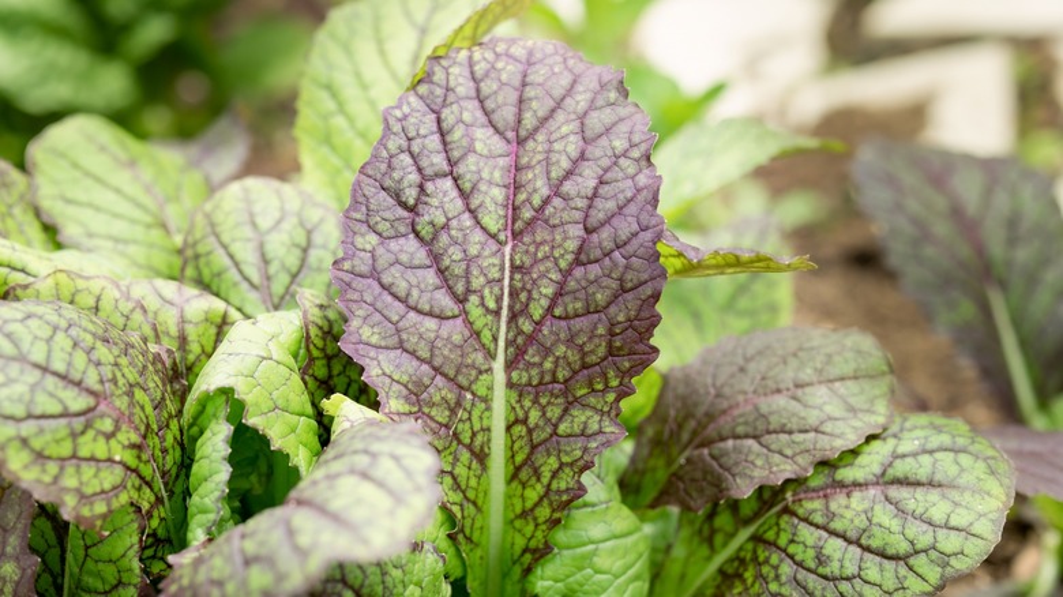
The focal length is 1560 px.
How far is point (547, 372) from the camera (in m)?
0.549
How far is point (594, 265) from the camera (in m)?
0.537
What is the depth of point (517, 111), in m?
0.543
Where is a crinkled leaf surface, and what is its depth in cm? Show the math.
Pixel: (758, 415)
Edges: (622, 483), (889, 357)
Size in the image = √((889 − 622)² + (483 − 357)²) = 295 px
Real size ≈ 11.0 cm
Distance from the camera = focal length × real size / size in the image = 1560 × 11.0 / 295 = 58.2 cm
